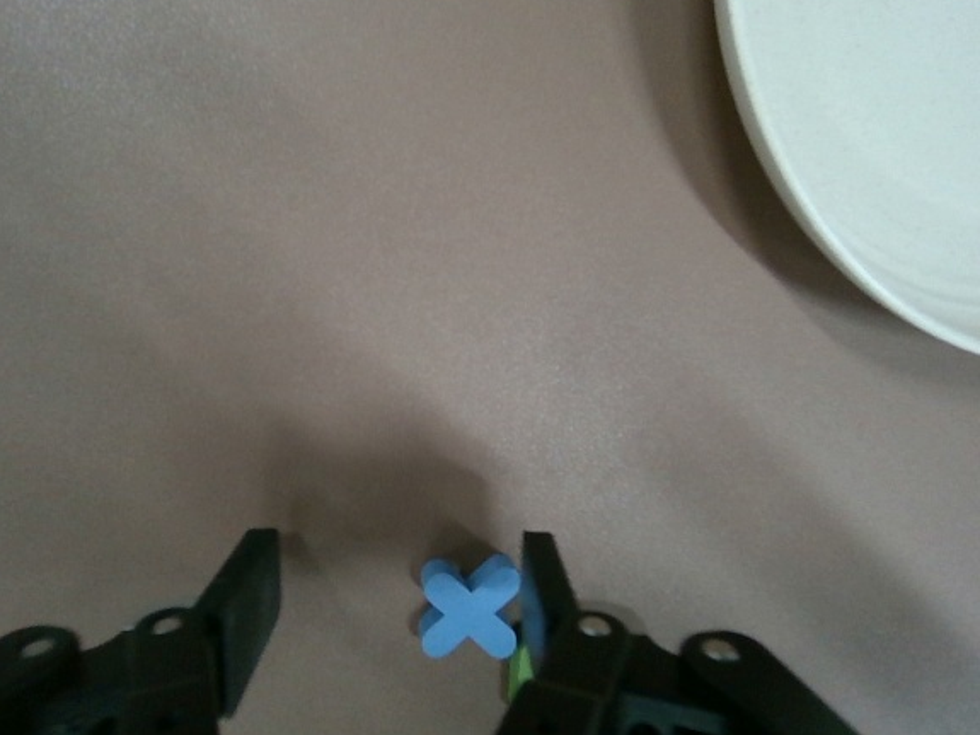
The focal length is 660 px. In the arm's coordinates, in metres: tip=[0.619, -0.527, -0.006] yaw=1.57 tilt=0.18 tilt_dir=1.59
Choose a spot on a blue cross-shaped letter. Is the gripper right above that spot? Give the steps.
Blue cross-shaped letter: at (471, 609)
Going straight down, the gripper lands at: (398, 584)
Offset right in the picture ≈ 0.017 m
Offset up in the picture ≈ -0.005 m
Picture right, in the arm's axes = (cos(yaw), sin(yaw)) = (cos(1.57), sin(1.57)) = (0.001, 1.000)
Picture up, in the arm's axes = (-sin(yaw), cos(yaw)) = (-1.000, 0.001)
Move = offset right · picture right + offset up · picture up = 0.017 · (0.001, 1.000) + (-0.005) · (-1.000, 0.001) = (0.005, 0.017) m
New position = tip + move = (0.619, -0.527) + (0.005, 0.017) = (0.624, -0.510) m
Length of the move = √(0.005² + 0.017²) = 0.018 m
Lined up (within 0.02 m)? 0.018 < 0.02, so yes
